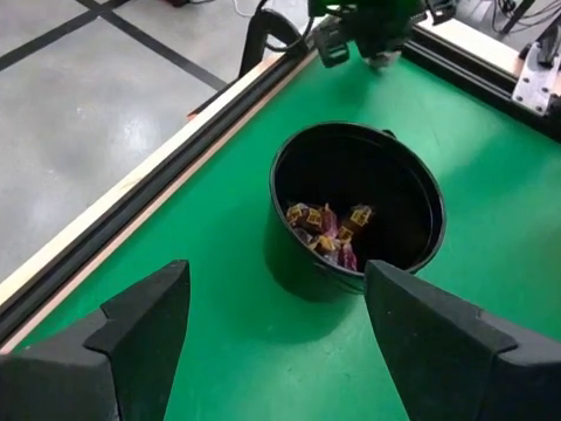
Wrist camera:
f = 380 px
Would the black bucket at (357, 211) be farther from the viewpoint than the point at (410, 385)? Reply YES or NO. YES
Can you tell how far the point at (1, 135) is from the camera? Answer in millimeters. 1319 millimeters
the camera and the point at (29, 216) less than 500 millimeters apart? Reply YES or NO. NO
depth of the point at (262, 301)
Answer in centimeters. 36.3 centimeters
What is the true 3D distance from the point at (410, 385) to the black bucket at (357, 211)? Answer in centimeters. 31.6 centimeters
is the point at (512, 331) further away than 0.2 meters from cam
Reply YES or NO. NO
